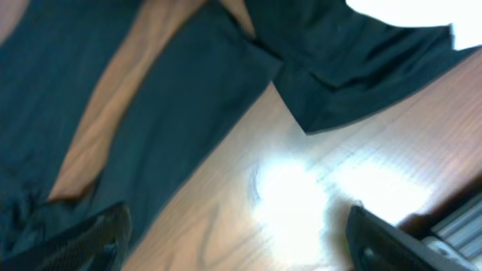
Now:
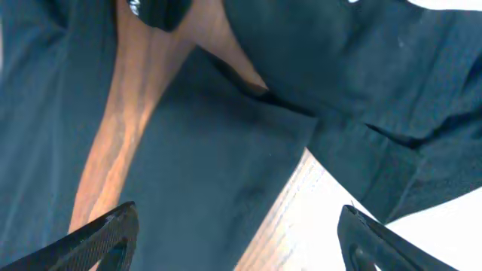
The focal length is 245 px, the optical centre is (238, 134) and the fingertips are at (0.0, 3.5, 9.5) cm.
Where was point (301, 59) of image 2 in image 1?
[281, 22]
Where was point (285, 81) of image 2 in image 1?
[268, 35]
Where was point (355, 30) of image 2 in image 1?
[316, 14]
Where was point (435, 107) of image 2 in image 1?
[348, 70]
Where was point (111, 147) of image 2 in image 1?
[132, 58]
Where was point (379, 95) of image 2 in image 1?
[321, 56]
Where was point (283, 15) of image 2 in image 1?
out of view
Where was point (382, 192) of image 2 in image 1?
[309, 117]
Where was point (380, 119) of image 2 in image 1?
[318, 71]
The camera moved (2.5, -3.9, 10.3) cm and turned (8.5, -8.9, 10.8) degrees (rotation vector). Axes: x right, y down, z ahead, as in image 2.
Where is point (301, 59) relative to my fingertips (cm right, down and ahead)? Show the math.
Match in image 1: (281, 22)
Lens distortion: small
Corrected for the turn = (281, 22) rotated by (-8.5, 8.9, -10.8) degrees = (300, 51)
Disparity in y = 51 − 59 = -8 px, too small to triangulate
Depth by eye ≈ 16.7 cm
Right of the camera = (x − centre x) × depth ÷ focal length = (301 − 238) × 16.7 ÷ 245 = 4.3 cm
Down from the camera = (y − centre y) × depth ÷ focal length = (59 − 134) × 16.7 ÷ 245 = -5.1 cm
From the fingertips = (right, down, depth) − fingertips = (4.3, -5.1, 16.7) − (0.0, 3.5, 9.5) = (4.3, -8.6, 7.2) cm
Between the fingers? no
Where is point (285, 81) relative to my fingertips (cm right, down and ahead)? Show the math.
Match in image 1: (268, 35)
Lens distortion: small
Corrected for the turn = (268, 35) rotated by (-8.5, 8.9, -10.8) degrees = (289, 66)
Disparity in y = 66 − 81 = -15 px
Pixels from centre = 66 − 134 = -68 px
Depth = (focal length × move down − pixels from centre × move ahead) ÷ disparity = (245 × (-3.9) − (-68) × 10.3) ÷ (-15) = (-955.5 − (-700.4)) ÷ (-15) = -255.1 ÷ (-15) = 17.0 cm
Right of the camera = (x − centre x) × depth ÷ focal length = (285 − 238) × 17.0 ÷ 245 = 3.3 cm
Down from the camera = (y − centre y) × depth ÷ focal length = (81 − 134) × 17.0 ÷ 245 = -3.7 cm
From the fingertips = (right, down, depth) − fingertips = (3.3, -3.7, 17.0) − (0.0, 3.5, 9.5) = (3.3, -7.2, 7.5) cm
Between the fingers? no
